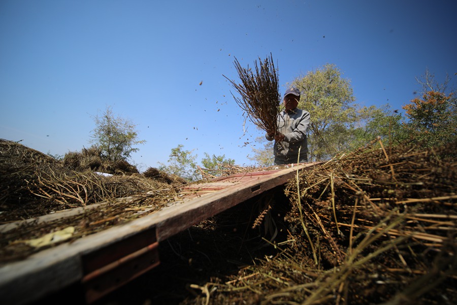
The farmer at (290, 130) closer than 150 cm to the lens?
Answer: No
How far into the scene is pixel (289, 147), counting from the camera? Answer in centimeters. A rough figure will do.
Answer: 260 cm
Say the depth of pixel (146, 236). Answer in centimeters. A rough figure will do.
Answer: 131 cm
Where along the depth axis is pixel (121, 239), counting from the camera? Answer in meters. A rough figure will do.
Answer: 1.27 m
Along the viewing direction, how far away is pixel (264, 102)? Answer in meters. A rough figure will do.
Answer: 2.35 m
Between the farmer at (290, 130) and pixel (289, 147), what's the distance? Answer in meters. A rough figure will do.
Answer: 0.21 m
